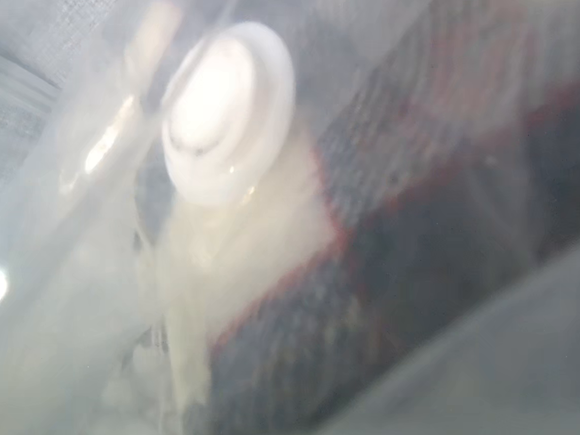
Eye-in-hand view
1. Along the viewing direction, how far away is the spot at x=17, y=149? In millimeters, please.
approx. 527 mm
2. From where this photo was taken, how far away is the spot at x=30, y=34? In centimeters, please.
approx. 47.3 cm
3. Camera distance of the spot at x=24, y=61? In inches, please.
approx. 20.3 in
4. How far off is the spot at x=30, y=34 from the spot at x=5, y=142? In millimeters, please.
approx. 167 mm
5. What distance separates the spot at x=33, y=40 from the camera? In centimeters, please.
approx. 48.3 cm
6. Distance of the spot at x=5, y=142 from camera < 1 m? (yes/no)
yes
